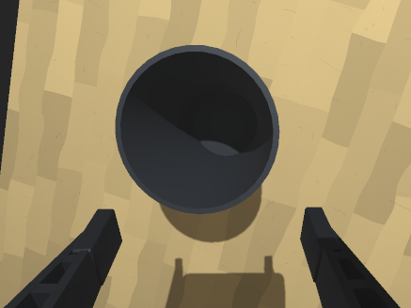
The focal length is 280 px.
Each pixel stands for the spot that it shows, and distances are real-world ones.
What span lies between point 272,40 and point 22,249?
1.059 ft

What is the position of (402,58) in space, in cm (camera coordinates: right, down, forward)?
(14.8, -7.2, 19.5)

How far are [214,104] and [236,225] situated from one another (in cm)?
10.9

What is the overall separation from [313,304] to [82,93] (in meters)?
0.285

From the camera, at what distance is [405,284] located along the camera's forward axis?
219 millimetres

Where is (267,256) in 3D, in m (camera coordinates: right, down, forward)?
(0.057, 0.094, 0.244)

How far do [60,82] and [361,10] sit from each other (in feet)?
0.853

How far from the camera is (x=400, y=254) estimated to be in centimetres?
21.6

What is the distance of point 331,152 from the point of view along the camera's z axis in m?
0.217

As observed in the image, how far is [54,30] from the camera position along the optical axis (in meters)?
0.259

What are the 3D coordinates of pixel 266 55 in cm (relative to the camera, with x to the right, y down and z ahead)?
(5.0, -7.9, 21.8)

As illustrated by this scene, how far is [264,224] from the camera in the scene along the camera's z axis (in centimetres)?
24.0

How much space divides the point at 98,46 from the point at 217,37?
0.348 feet

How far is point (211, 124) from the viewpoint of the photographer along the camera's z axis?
0.234 meters

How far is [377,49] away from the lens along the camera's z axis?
0.198 metres

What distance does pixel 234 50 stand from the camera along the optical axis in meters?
0.224

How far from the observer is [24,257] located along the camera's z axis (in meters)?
0.308
